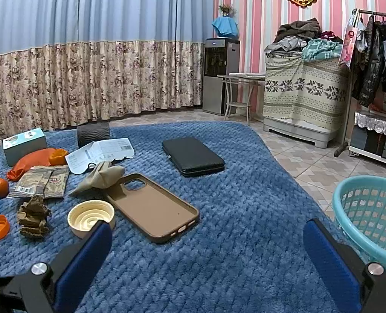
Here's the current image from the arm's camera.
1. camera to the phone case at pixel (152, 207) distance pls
303 mm
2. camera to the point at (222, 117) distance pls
2846 mm
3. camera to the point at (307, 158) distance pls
1704 mm
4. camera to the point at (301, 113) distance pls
1973 mm
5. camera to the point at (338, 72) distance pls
1617 mm
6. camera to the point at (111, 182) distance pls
312 mm
